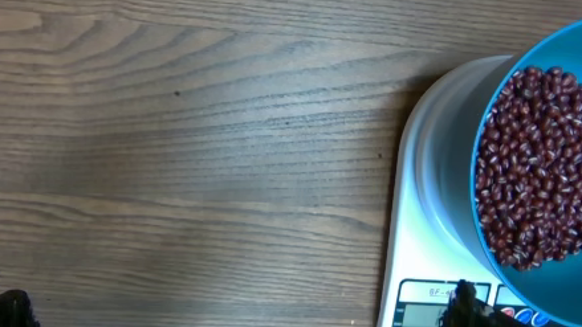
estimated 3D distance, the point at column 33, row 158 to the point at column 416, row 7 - 29.3 cm
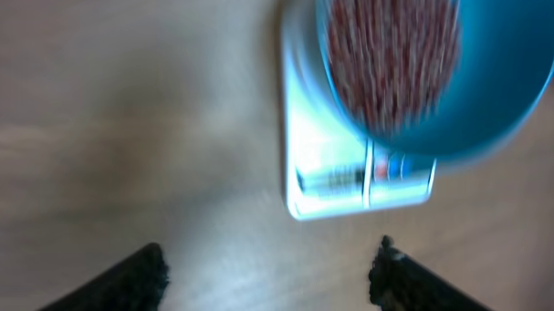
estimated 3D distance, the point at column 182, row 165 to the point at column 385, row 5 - 20.0 cm
